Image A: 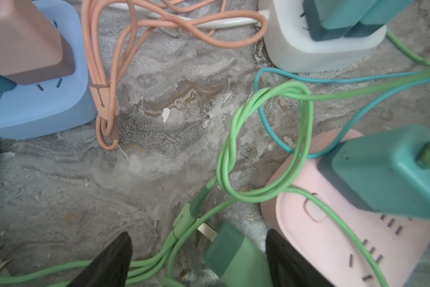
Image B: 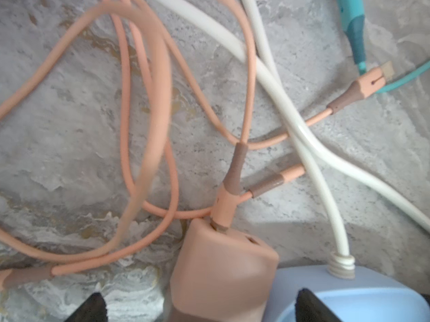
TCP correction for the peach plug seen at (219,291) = 0.9 cm to the right, then 0.1 cm up
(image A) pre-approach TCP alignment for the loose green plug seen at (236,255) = 2.3 cm to the right, then 0.7 cm down
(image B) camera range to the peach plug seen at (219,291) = 9.7 cm
